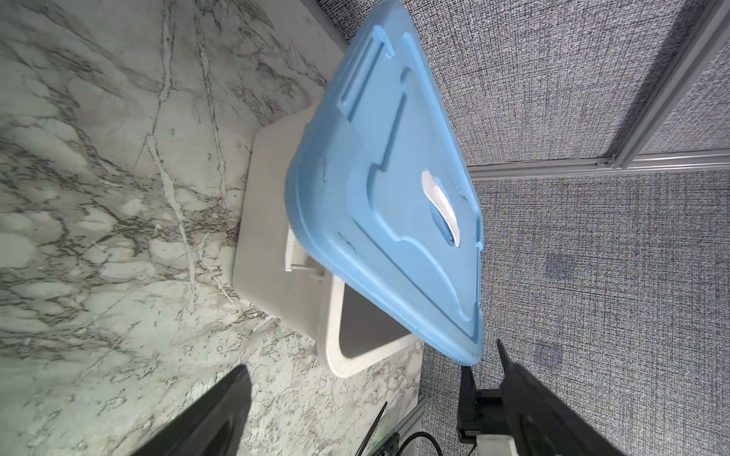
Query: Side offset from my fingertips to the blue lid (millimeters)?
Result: right: 8
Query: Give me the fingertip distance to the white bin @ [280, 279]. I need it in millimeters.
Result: 154
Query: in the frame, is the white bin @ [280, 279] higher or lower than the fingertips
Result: higher
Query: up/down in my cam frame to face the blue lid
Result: up
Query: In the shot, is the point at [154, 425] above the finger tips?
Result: no
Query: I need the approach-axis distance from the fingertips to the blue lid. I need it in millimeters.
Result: 104
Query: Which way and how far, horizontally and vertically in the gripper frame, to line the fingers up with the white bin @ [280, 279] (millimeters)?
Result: left: 81 and down: 46
